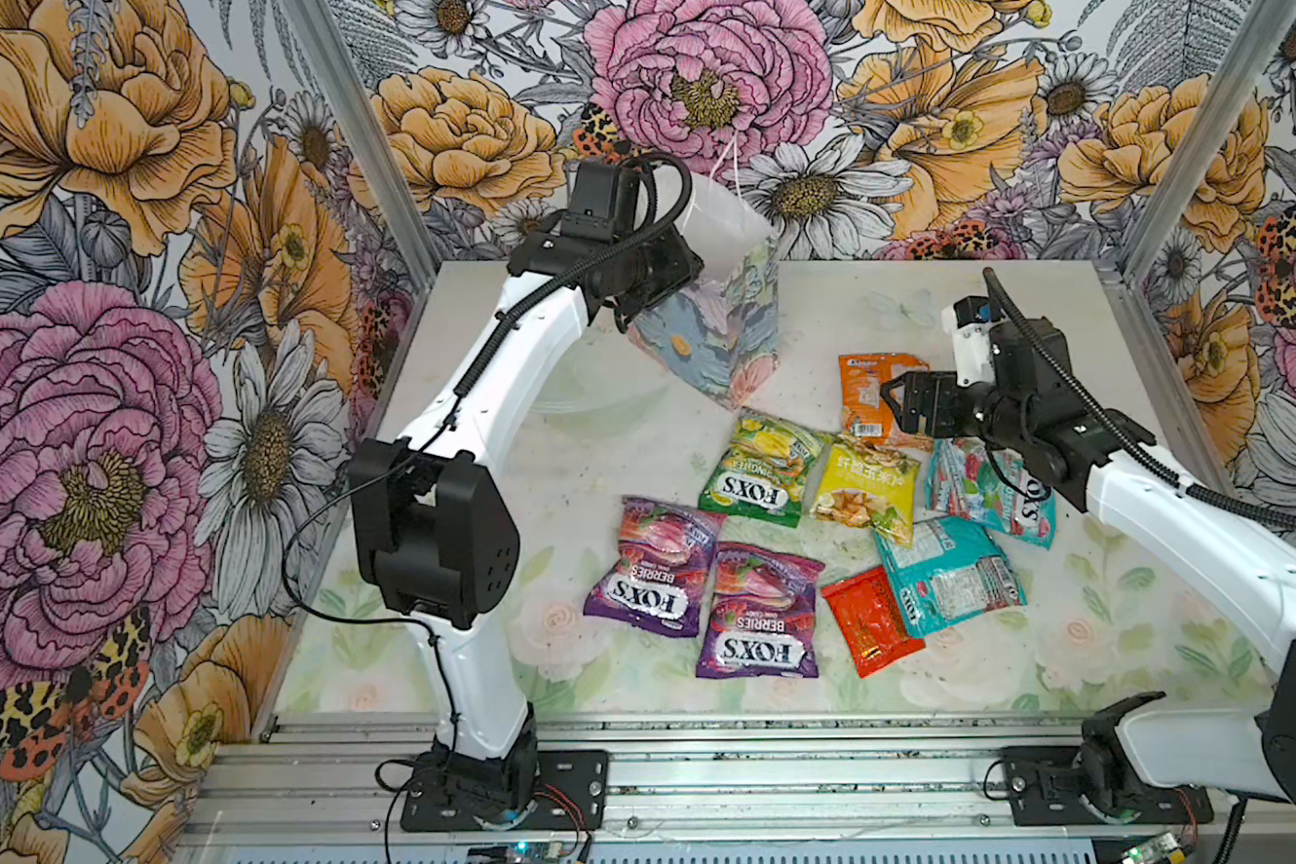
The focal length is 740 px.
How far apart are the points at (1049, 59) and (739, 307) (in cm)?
54.4
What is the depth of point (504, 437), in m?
0.535
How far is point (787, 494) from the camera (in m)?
0.946
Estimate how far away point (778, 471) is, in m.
0.961
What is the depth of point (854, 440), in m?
1.000
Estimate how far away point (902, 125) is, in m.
1.077
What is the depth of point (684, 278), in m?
0.782
